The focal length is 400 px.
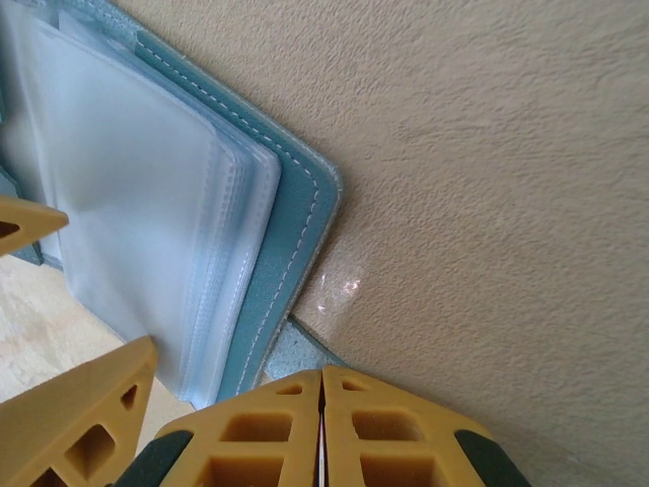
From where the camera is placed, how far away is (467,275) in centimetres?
6.5

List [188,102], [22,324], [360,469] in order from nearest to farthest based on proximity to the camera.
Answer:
[360,469] → [188,102] → [22,324]

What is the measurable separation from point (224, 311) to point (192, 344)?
2.2 cm

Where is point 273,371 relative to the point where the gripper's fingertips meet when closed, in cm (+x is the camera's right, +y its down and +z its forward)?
(-1.3, 0.0, 0.9)

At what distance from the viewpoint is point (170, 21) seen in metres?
0.083

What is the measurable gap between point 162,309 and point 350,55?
8.3 centimetres

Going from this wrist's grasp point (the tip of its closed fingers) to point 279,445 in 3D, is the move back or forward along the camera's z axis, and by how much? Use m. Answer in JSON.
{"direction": "back", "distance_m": 0.034}

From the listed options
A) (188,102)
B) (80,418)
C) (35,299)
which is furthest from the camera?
(35,299)

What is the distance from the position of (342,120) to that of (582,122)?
35 mm

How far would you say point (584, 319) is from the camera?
0.188 feet

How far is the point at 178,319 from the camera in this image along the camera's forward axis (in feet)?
0.350

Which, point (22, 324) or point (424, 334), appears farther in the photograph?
point (22, 324)

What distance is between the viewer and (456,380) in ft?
0.242

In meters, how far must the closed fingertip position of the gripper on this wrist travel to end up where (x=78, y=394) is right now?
0.064

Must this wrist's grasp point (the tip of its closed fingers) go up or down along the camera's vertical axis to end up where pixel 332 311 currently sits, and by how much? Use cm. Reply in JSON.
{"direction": "up", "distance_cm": 1.9}

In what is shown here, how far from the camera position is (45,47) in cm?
9.5

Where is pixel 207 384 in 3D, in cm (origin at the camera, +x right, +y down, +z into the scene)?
(-3.3, 4.1, 11.4)

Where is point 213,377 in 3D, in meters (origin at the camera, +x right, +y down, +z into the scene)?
(-0.030, 0.038, 0.111)

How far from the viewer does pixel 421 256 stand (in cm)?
6.9

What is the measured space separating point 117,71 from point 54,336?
0.180 meters

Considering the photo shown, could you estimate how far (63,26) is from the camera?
0.090 metres

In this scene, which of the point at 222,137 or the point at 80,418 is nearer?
the point at 222,137

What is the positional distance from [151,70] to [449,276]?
7.1cm

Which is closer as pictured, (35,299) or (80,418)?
(80,418)

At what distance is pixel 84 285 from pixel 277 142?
10.4 cm

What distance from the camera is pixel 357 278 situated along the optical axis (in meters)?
0.079

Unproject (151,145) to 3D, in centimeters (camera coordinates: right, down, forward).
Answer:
(-3.7, -2.1, 8.6)
